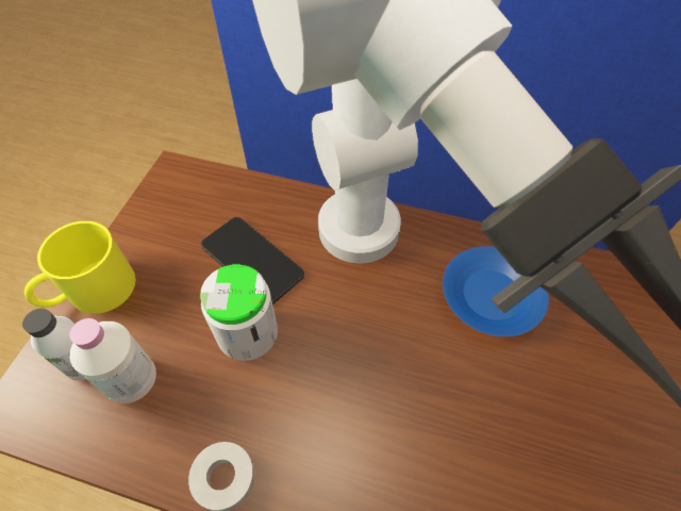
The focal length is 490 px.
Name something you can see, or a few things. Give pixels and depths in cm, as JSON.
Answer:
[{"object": "bottle", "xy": [112, 360], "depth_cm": 53.6}, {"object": "plate", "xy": [483, 282], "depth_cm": 70.7}]

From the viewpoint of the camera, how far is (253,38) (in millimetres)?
958

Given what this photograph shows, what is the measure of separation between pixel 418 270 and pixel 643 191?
19.25 inches

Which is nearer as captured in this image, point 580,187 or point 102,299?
point 580,187

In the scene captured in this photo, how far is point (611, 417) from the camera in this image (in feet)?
1.98

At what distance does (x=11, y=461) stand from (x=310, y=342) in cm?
96.2

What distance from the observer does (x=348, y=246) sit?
2.312 feet

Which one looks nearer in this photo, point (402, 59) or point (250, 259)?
point (402, 59)

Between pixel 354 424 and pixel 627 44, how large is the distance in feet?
2.31

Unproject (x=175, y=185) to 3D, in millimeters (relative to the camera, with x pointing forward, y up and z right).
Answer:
(817, 115, -274)

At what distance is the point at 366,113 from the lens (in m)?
0.54

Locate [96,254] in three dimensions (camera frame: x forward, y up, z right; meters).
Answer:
(0.715, 0.001, -0.353)

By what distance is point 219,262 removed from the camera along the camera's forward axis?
2.370 feet

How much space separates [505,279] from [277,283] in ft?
1.08

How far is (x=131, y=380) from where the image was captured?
0.58 metres

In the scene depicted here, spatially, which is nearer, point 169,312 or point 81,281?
point 81,281

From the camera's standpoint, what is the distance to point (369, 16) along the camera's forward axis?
0.22 meters

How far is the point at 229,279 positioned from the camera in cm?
57.9
